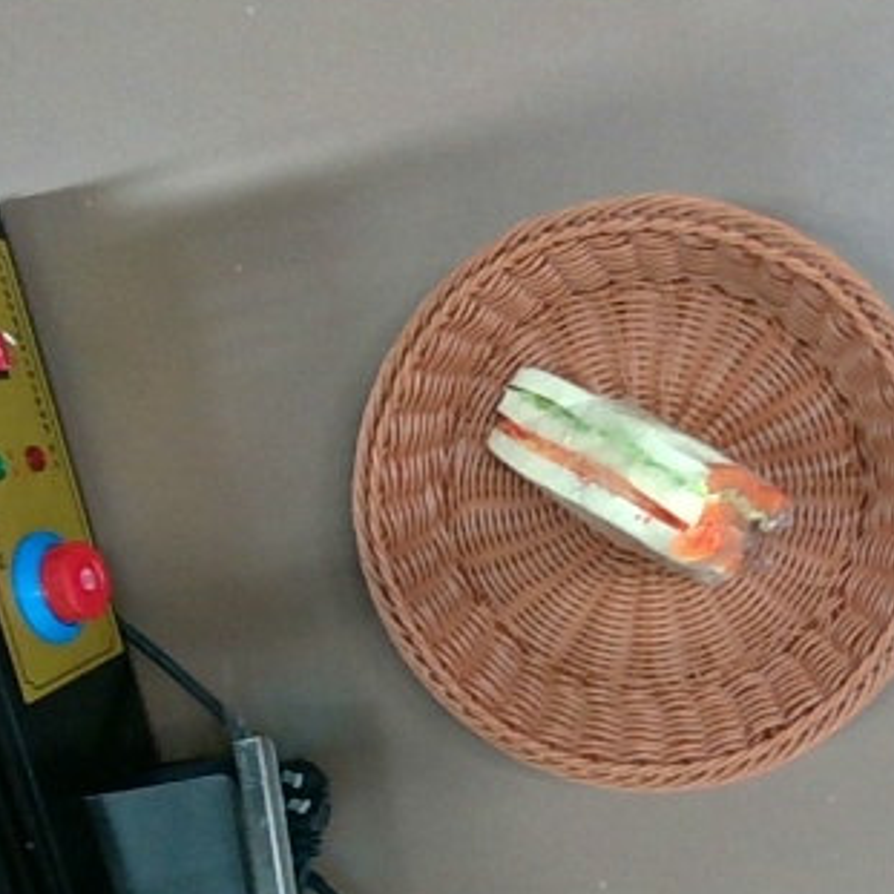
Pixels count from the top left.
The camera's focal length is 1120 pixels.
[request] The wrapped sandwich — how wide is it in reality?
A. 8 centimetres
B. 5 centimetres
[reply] B
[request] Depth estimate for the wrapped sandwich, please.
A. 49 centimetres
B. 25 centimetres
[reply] A
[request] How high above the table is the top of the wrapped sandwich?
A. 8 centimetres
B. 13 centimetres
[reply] B
